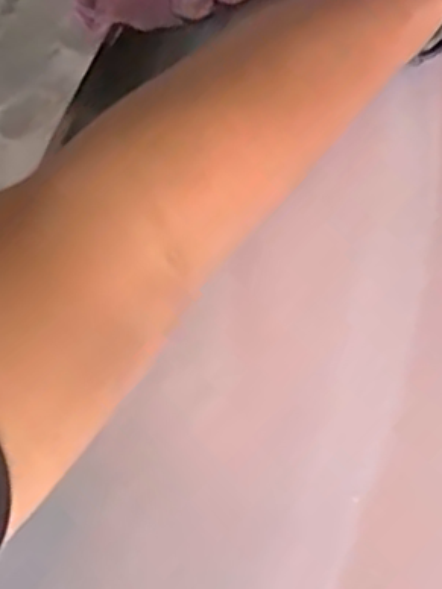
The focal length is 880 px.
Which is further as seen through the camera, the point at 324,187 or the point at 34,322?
the point at 324,187

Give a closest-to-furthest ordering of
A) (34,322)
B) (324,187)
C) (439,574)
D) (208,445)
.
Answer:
1. (34,322)
2. (439,574)
3. (208,445)
4. (324,187)

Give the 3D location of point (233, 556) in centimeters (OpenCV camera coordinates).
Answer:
(0.4, 8.7, 29.8)

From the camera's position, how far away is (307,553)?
29.5 cm

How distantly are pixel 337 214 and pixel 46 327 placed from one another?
0.578 feet

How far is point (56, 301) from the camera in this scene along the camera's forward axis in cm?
22.4

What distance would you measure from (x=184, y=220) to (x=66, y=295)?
1.73 inches

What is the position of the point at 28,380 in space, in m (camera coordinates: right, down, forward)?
(-0.047, 0.021, 0.216)

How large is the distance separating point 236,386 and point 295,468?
0.122 feet

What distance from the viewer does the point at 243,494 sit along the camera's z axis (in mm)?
308

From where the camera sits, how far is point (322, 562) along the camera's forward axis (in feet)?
0.959

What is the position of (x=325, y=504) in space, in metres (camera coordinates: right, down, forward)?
(0.035, 0.071, 0.303)

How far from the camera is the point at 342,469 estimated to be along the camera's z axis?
30.9 cm

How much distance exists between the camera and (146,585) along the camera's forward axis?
29.6 centimetres

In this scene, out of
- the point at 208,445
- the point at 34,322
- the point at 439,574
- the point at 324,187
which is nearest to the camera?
the point at 34,322

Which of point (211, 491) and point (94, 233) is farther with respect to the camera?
point (211, 491)

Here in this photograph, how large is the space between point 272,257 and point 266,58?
92 mm

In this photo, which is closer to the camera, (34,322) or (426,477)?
(34,322)

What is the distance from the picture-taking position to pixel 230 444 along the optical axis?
317 mm

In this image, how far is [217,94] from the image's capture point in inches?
10.44

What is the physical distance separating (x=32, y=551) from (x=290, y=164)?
157 millimetres

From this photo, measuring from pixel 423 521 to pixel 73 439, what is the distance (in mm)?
124

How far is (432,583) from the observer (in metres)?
0.281
